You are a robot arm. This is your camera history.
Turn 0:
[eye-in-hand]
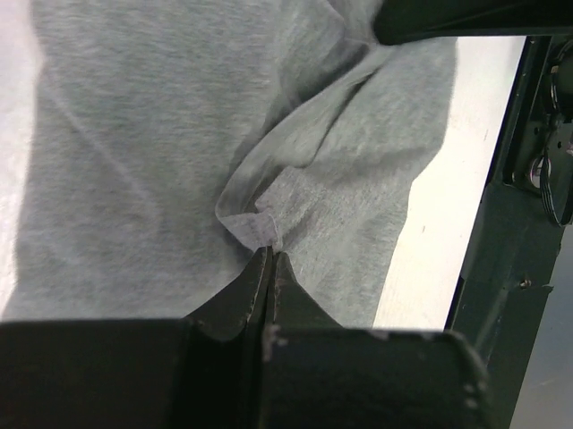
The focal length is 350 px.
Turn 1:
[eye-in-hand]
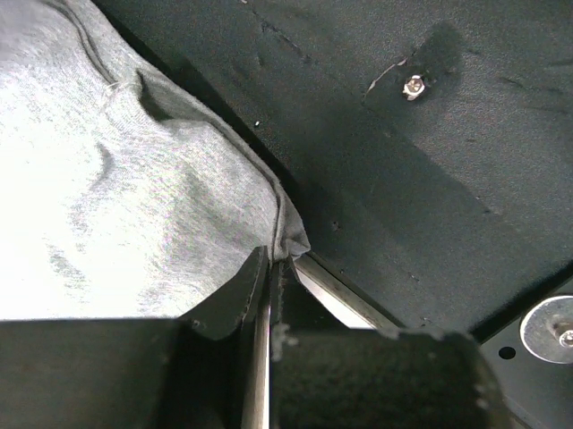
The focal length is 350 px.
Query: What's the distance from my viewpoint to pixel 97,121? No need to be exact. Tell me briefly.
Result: Roughly 6 inches from the viewpoint.
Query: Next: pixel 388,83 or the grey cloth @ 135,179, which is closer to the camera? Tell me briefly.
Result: pixel 388,83
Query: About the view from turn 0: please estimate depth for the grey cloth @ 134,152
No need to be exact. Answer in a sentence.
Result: The depth is 6 inches.
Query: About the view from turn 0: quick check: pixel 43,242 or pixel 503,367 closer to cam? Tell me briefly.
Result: Pixel 43,242, by the look of it.
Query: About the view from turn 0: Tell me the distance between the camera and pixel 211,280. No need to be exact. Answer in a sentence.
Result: The depth is 7 inches.
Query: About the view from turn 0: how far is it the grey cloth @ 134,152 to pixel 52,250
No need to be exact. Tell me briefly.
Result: Roughly 2 inches.
